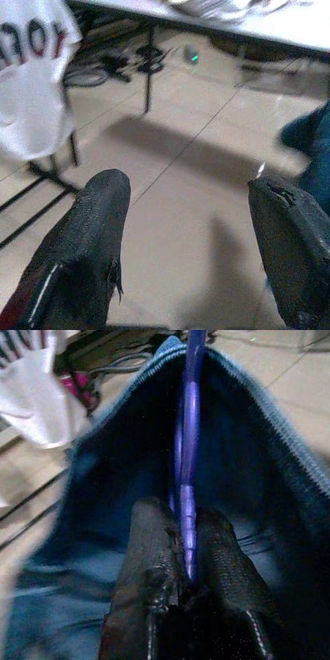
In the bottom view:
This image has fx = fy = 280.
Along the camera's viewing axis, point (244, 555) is 6.8 cm out.
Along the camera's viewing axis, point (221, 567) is 6.4 cm out.
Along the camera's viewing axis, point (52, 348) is 75.2 cm out.
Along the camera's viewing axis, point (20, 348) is 75.4 cm out.
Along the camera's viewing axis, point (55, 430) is 94.6 cm out.
